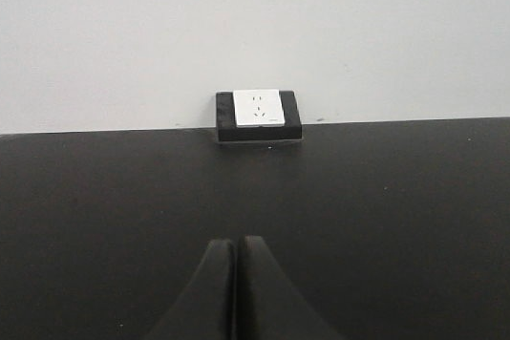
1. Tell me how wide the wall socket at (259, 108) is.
0.08 meters
